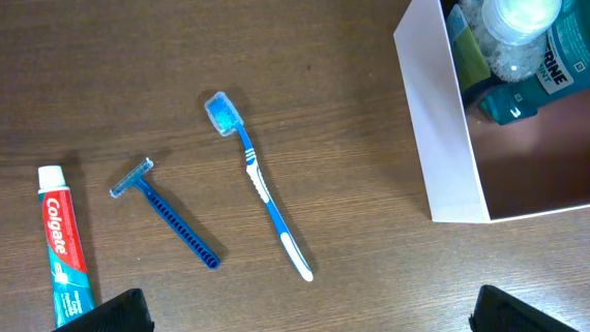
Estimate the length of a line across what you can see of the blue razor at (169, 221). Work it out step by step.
Real size: about 11.0 cm
Endpoints: (127, 174), (210, 268)
Size in the image = sqrt((210 - 127)^2 + (268 - 174)^2) = 125 px
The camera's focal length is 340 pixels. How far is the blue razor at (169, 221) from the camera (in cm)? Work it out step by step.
Distance = focal length * real size / size in the image = 340 * 11.0 / 125 = 29.9 cm
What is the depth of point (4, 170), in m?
0.300
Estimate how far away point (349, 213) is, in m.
0.315
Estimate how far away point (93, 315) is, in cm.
7.5
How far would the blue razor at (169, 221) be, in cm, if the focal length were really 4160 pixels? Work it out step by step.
Distance = focal length * real size / size in the image = 4160 * 11.0 / 125 = 366.1 cm
